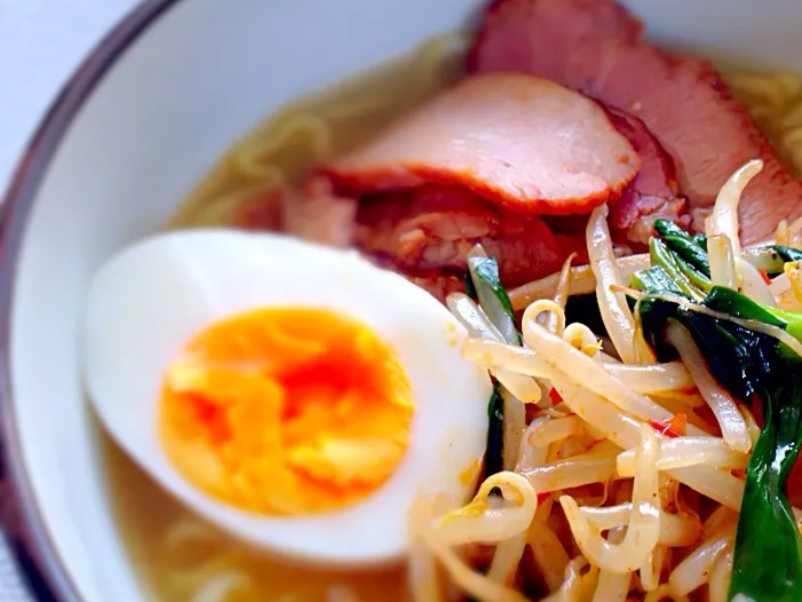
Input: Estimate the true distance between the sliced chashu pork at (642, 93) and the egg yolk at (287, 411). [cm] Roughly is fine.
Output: 6 cm
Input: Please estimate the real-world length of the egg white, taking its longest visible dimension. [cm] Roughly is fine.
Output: 6 cm
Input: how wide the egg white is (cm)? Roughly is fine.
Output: 4 cm
